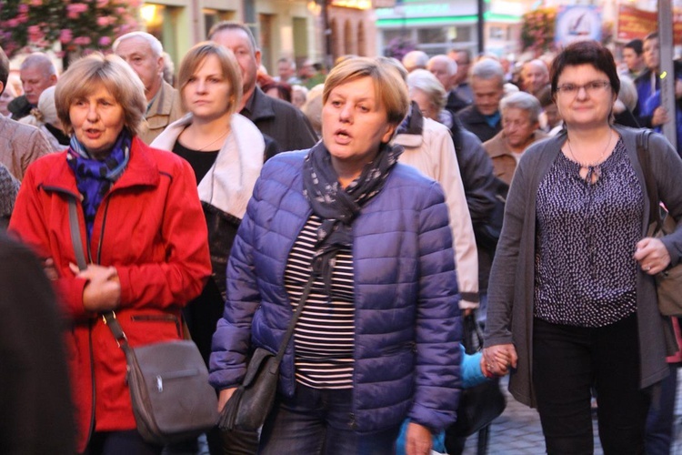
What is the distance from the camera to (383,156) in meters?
6.30

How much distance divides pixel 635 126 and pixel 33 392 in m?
11.6

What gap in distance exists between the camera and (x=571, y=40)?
7.98m

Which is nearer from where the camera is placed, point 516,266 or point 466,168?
point 516,266

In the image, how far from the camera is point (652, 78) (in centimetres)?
1680

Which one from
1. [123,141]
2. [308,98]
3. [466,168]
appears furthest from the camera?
[308,98]

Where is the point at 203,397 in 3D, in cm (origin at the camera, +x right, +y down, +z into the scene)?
(-47, 57, 659)

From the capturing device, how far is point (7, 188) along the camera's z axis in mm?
7846

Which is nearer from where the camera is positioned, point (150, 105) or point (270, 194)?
point (270, 194)

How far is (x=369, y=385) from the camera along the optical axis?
602cm

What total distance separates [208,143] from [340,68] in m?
2.77

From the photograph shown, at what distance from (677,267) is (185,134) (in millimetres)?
2732

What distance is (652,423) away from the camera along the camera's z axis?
8.94 metres

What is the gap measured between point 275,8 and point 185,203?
146 ft

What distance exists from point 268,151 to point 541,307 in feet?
6.38

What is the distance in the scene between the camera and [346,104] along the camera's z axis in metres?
6.25

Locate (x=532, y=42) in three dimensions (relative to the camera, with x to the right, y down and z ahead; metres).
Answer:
(5.43, -5.25, 55.19)

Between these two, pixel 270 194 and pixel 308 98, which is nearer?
pixel 270 194

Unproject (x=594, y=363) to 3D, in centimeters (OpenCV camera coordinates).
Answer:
(98, 53, 753)

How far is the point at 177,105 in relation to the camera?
1093 centimetres

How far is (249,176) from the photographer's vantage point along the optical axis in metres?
8.53

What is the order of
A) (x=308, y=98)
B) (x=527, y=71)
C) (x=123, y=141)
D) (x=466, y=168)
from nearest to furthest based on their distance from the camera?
1. (x=123, y=141)
2. (x=466, y=168)
3. (x=308, y=98)
4. (x=527, y=71)

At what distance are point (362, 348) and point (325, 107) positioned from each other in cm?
84
